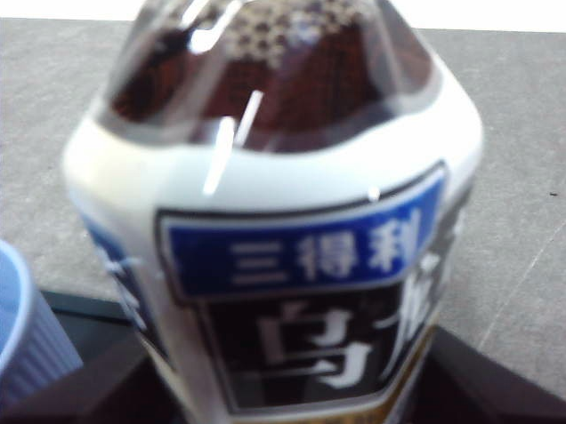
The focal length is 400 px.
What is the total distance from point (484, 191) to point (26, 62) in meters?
0.532

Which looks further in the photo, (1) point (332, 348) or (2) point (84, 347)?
(2) point (84, 347)

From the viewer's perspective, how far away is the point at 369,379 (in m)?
0.067

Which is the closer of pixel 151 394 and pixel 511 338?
pixel 151 394

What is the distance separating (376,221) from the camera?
0.060 meters

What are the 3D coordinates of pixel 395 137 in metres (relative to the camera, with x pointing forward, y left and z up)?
(0.101, -0.028, 0.019)

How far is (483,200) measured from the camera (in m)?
0.283

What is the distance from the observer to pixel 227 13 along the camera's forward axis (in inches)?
2.67

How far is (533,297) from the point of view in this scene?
22.6cm

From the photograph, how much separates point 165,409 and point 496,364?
0.074 m

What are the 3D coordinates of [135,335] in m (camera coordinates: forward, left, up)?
(0.096, 0.035, -0.029)

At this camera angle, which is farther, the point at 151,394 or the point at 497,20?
the point at 497,20

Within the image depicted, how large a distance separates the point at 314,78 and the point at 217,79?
0.050ft

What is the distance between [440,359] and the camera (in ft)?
0.275

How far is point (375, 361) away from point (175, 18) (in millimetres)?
72

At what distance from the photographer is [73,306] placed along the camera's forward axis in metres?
0.241

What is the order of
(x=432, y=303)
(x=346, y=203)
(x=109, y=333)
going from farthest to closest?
1. (x=109, y=333)
2. (x=432, y=303)
3. (x=346, y=203)

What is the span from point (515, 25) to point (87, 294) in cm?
51.3

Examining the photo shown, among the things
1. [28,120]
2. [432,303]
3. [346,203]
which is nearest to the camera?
[346,203]

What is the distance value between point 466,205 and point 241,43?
0.254 meters

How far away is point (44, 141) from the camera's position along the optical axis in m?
0.369

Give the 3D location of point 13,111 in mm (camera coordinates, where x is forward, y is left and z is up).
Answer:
(412, 272, 102)

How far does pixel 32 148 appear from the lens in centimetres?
36.2
